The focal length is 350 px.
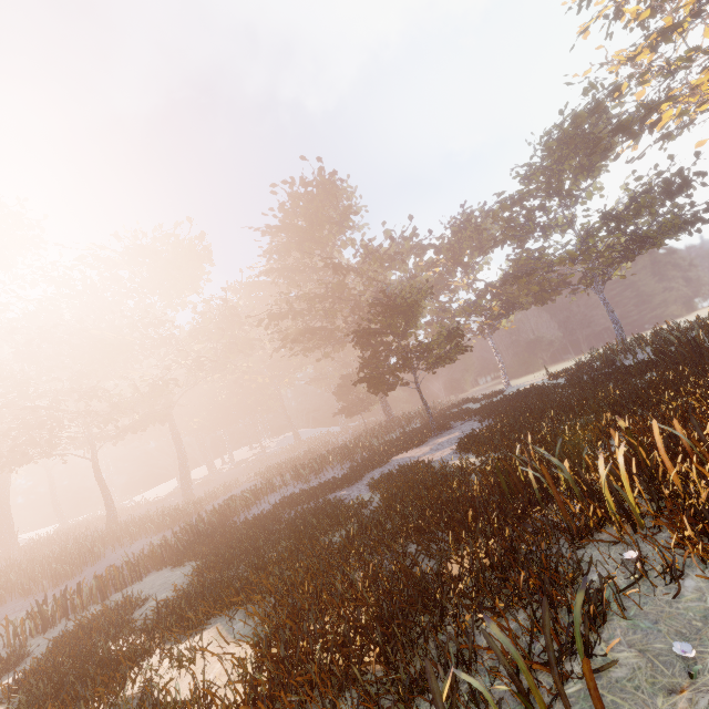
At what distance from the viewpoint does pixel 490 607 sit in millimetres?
4480

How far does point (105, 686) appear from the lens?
6473mm

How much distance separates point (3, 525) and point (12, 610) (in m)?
26.4

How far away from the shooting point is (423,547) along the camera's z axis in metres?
6.52

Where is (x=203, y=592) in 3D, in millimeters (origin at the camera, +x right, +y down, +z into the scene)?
(-3816, 5996, 8945)

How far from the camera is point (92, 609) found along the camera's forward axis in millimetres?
12977

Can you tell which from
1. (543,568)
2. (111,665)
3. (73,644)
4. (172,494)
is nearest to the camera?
(543,568)

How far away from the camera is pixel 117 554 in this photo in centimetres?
2564

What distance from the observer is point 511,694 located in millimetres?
3234

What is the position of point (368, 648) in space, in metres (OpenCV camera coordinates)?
(0.18, 3.78, 4.55)

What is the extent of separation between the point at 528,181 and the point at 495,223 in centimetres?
503

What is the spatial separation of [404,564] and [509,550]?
171 centimetres

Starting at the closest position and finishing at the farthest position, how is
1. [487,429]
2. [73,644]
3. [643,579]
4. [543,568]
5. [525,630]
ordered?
[643,579] → [525,630] → [543,568] → [73,644] → [487,429]

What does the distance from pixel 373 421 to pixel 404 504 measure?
156 ft

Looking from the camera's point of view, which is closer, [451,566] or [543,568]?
[543,568]

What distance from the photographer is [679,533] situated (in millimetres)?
4473

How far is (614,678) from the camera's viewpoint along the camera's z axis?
3035 mm

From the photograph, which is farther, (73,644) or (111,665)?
(73,644)

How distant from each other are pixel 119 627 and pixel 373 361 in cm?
1555

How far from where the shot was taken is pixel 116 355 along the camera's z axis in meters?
37.3

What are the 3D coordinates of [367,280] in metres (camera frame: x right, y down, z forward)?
(1.24, -7.18, 34.56)

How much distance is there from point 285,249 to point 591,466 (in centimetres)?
3399

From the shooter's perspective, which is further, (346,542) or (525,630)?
(346,542)
